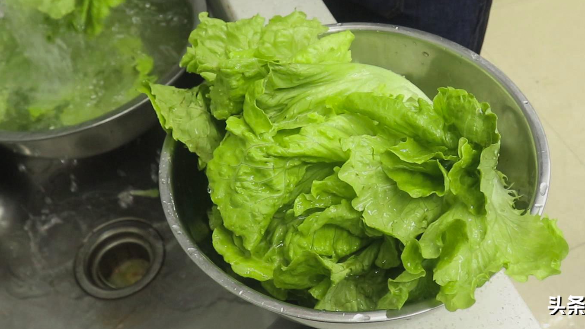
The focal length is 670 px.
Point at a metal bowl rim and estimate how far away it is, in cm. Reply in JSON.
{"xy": [375, 313], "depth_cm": 46.1}
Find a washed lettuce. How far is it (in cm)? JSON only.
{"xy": [346, 174], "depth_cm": 48.2}
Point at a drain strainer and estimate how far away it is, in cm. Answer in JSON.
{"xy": [119, 259], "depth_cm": 78.6}
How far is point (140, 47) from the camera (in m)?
0.821
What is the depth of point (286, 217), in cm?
52.7
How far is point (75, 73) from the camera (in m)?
0.794
